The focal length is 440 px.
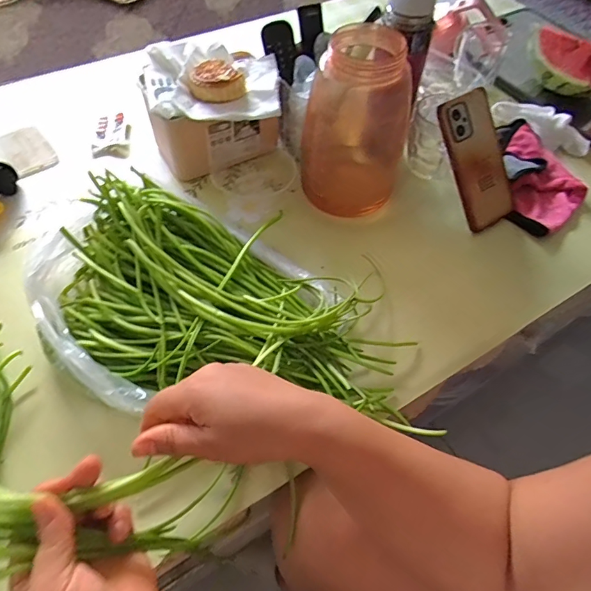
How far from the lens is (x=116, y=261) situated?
464mm

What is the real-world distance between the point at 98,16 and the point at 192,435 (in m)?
1.198

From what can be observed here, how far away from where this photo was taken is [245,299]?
44.5 centimetres

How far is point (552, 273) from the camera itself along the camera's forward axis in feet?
1.911

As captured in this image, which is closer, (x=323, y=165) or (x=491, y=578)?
(x=491, y=578)

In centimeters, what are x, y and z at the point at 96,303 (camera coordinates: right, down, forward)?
(-20.0, 0.8, 44.7)

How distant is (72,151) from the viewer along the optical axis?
2.118ft

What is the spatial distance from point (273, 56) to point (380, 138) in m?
0.190

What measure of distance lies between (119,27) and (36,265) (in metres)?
0.953

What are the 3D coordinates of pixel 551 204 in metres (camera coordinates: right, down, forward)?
(0.351, -0.125, 0.608)

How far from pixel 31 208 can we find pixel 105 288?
22.1cm

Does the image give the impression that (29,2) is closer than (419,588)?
No

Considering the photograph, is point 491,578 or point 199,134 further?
point 199,134

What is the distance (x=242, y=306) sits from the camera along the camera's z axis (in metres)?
0.442

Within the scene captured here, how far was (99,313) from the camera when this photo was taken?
44.8 centimetres

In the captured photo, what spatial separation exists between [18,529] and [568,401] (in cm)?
166.4

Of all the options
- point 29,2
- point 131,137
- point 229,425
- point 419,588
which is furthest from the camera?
point 29,2

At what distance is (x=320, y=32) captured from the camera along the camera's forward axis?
0.588 metres

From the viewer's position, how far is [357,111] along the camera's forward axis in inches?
23.89

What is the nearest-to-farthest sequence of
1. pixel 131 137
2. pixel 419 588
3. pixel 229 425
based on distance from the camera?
pixel 229 425 → pixel 419 588 → pixel 131 137

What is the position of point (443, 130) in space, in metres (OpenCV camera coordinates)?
(0.180, -0.200, 0.540)

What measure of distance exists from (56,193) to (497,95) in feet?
2.369

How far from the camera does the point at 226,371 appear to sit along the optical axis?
32.2 centimetres
